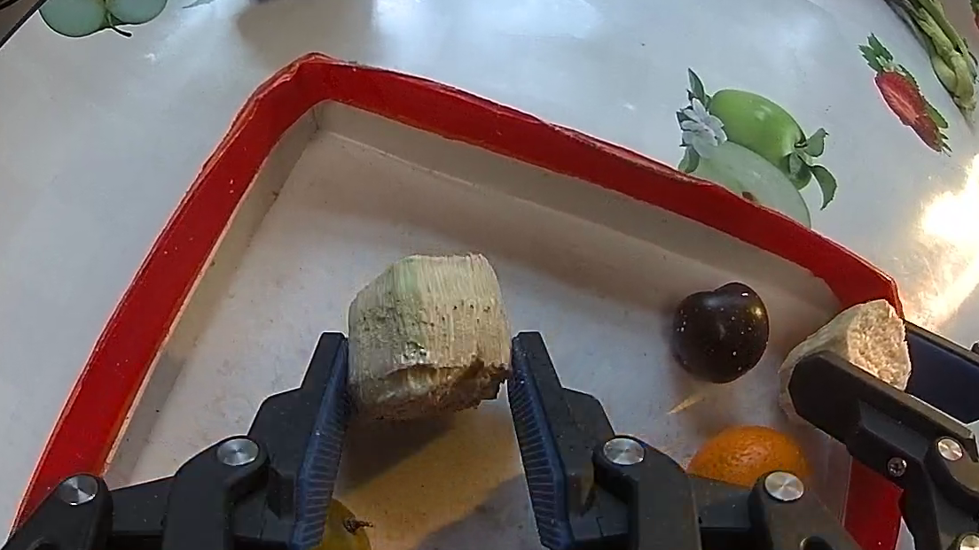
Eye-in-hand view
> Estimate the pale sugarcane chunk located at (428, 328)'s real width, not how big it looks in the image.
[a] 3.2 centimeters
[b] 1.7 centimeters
[a]
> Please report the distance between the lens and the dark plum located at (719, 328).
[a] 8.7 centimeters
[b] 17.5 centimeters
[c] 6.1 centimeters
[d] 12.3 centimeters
[d]
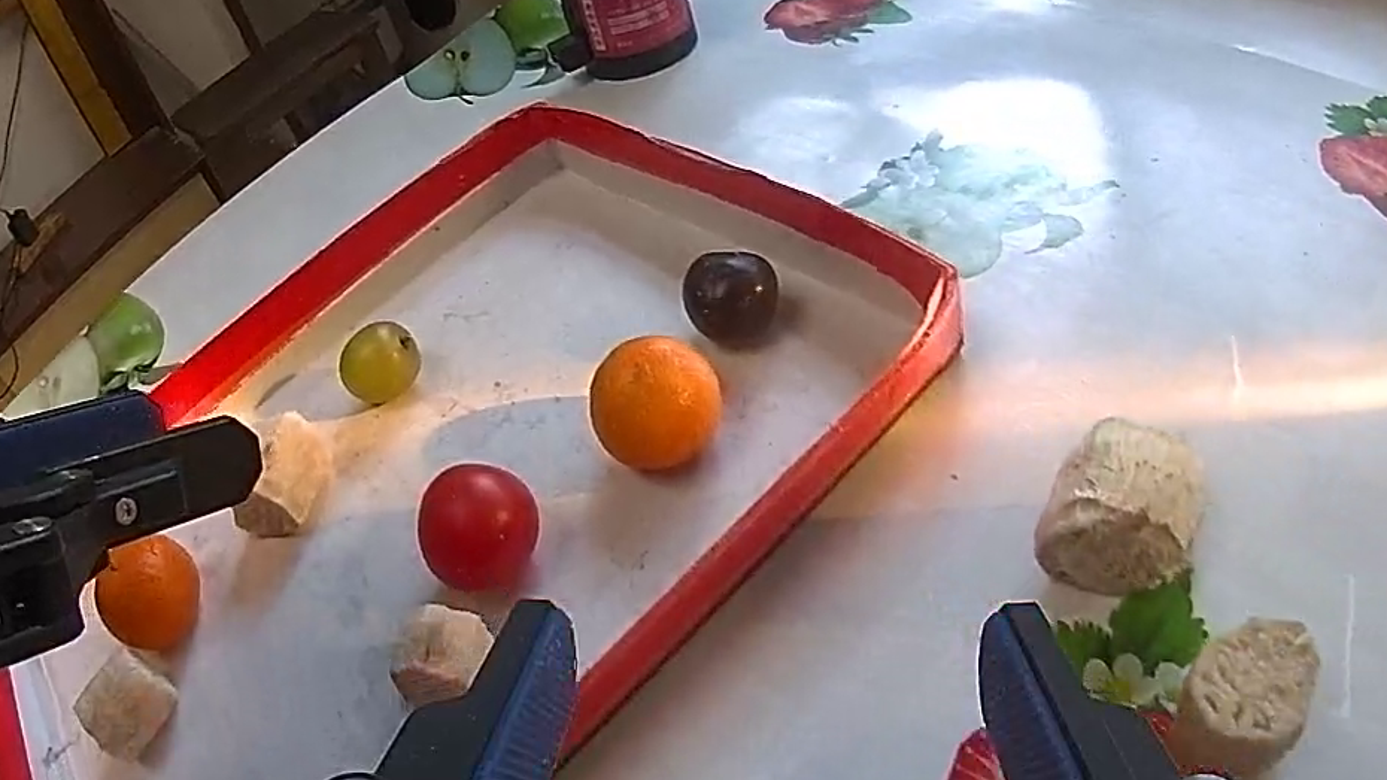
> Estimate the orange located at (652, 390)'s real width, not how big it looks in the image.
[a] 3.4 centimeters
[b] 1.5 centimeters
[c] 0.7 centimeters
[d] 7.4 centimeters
[a]
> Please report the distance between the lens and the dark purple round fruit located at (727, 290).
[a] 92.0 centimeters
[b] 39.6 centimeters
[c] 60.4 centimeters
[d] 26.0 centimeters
[d]
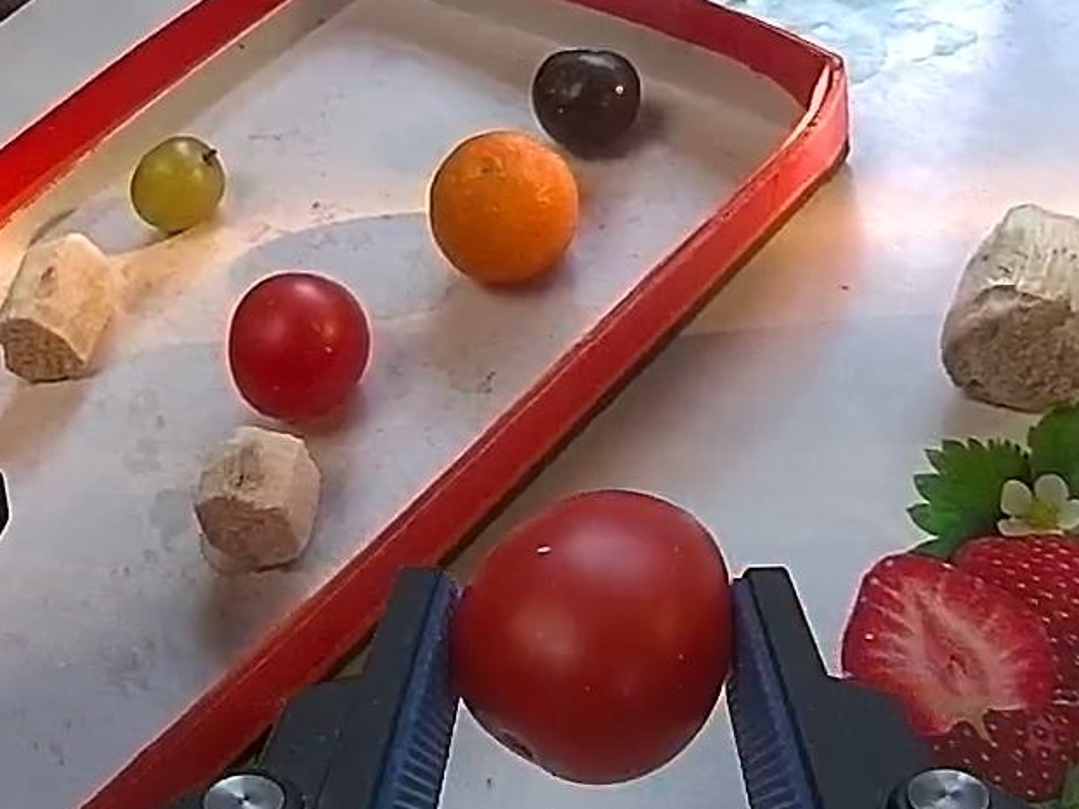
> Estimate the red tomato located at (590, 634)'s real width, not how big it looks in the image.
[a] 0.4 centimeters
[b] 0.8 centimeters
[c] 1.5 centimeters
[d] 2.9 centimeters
[d]
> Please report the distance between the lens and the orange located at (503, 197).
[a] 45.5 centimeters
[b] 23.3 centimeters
[b]
